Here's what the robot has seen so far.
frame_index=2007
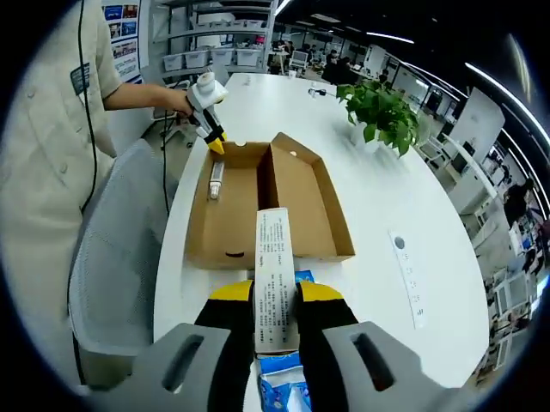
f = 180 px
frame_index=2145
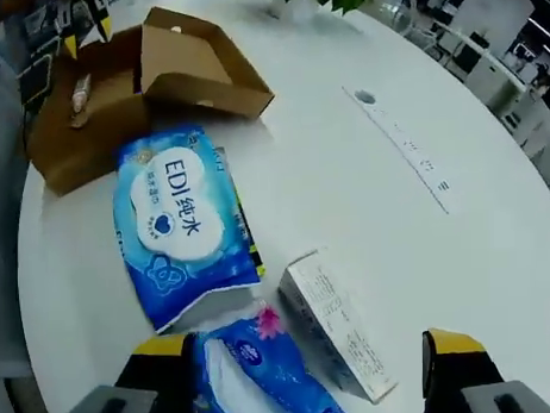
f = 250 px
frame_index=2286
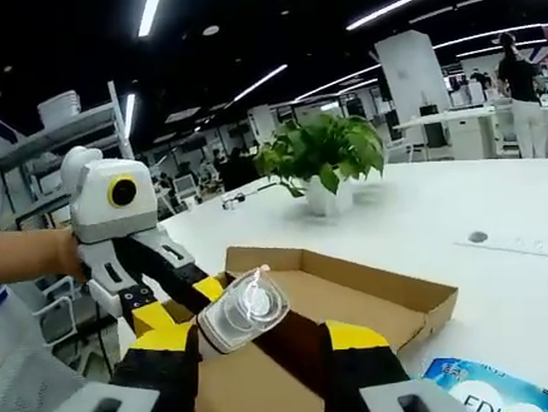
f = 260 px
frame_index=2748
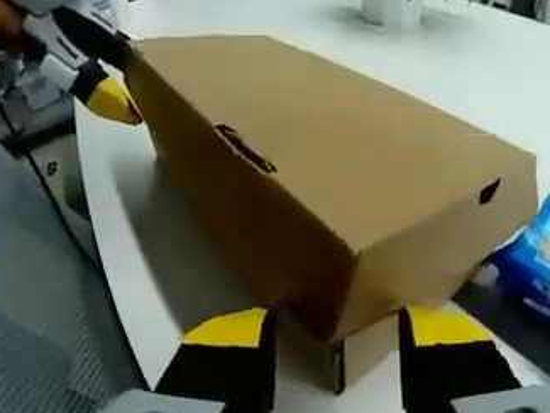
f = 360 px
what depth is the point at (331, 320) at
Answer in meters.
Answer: 0.109
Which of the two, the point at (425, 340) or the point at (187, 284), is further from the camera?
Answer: point at (187, 284)
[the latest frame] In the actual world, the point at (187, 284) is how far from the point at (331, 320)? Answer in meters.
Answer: 0.155
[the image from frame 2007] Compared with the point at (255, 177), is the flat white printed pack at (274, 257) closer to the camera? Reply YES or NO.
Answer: YES
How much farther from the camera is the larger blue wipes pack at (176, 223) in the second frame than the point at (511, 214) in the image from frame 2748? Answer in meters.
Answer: 0.048
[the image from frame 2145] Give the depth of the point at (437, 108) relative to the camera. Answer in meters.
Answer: 0.455
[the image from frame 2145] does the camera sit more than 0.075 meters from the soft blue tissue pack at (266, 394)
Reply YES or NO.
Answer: YES
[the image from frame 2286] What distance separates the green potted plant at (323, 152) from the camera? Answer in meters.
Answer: 0.662
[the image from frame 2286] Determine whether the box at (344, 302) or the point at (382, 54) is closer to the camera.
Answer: box at (344, 302)
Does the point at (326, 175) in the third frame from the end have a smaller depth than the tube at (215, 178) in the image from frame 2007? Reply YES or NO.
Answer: YES
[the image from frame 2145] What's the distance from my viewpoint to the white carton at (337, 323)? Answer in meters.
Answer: 0.149
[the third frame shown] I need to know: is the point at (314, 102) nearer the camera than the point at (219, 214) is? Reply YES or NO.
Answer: NO
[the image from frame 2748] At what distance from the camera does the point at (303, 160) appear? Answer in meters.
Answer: 0.136
